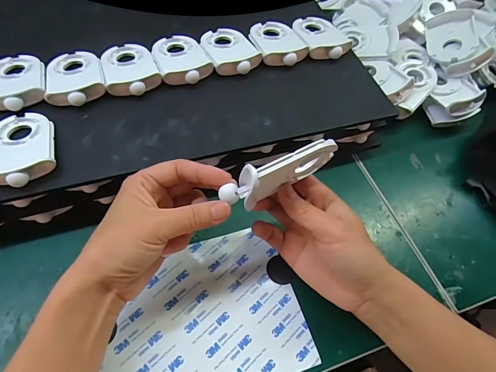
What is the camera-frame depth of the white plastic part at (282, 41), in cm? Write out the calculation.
Edges: (253, 43), (305, 44)
Real size parallel to the image plane ≈ 6.5 cm
Size in the image = √((305 - 253)² + (44 - 43)²) = 52 px
Focal length ≈ 320 px
Distance from the camera = focal length × real size / size in the image = 320 × 6.5 / 52 = 40.0 cm
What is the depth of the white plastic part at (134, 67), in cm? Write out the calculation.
Edges: (102, 71), (159, 72)
Real size parallel to the image plane ≈ 6.4 cm
Size in the image = √((159 - 102)² + (72 - 71)²) = 57 px
Distance from the camera = focal length × real size / size in the image = 320 × 6.4 / 57 = 35.9 cm
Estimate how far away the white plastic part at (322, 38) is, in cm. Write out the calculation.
Edges: (296, 19), (340, 56)
Real size parallel to the image plane ≈ 7.4 cm
Size in the image = √((340 - 296)² + (56 - 19)²) = 57 px
Distance from the camera = focal length × real size / size in the image = 320 × 7.4 / 57 = 41.5 cm
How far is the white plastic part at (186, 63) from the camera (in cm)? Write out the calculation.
Edges: (155, 61), (212, 62)
Real size parallel to the image plane ≈ 6.5 cm
Size in the image = √((212 - 155)² + (62 - 61)²) = 57 px
Distance from the camera = focal length × real size / size in the image = 320 × 6.5 / 57 = 36.5 cm
